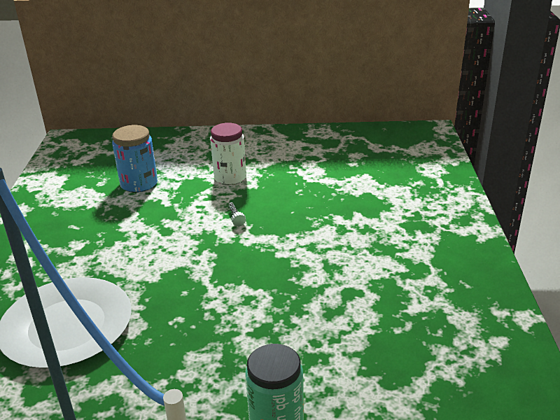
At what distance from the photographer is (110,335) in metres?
1.101

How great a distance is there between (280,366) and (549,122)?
316.3cm

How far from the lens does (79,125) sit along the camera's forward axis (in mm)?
1775

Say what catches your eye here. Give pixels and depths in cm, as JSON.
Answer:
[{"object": "bolt", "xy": [236, 215], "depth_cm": 136.0}]

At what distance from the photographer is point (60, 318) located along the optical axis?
1.152m

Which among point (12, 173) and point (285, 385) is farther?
point (12, 173)

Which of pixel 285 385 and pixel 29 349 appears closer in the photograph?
pixel 285 385

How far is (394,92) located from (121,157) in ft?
2.341

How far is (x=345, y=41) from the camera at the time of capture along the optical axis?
64.74 inches

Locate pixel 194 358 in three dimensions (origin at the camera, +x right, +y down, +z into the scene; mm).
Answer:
(-137, 237, 1070)

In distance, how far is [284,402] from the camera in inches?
35.06

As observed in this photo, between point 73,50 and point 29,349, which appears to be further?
point 73,50

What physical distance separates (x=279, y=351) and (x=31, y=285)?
1.119 feet

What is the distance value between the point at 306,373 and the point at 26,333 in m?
0.475

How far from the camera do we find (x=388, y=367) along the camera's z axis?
104.2cm

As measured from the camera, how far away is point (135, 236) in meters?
1.359

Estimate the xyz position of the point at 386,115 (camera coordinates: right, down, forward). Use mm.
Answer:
(277, -247, 1752)

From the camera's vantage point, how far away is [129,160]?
144.9 centimetres
